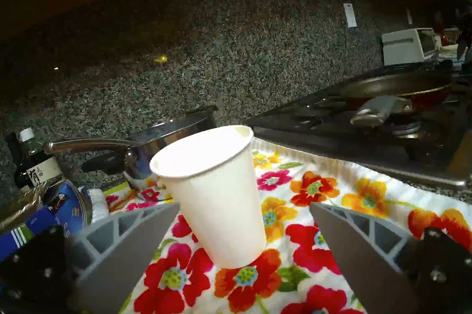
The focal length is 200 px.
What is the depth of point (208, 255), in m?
0.19
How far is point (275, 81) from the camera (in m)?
0.70
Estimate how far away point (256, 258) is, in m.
0.17
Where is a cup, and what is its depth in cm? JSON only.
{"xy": [217, 196], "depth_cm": 13.2}
